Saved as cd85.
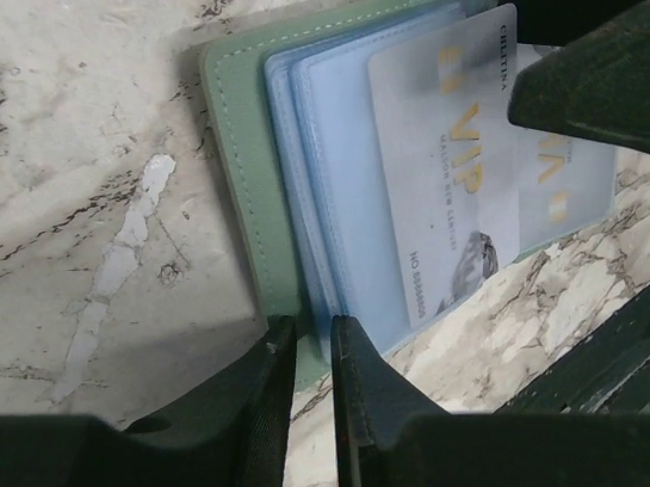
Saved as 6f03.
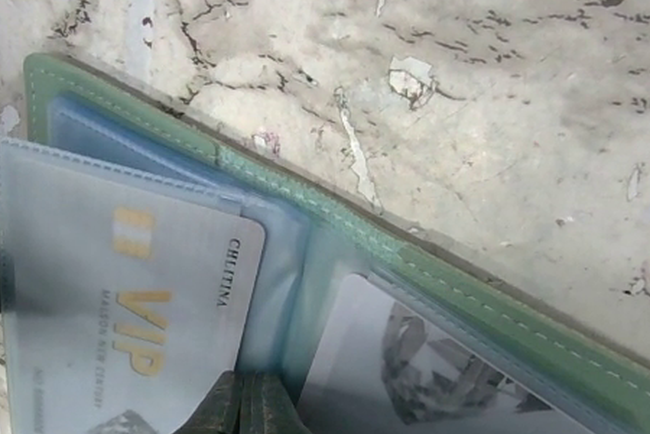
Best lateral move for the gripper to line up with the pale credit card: left.
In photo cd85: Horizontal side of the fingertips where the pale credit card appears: right
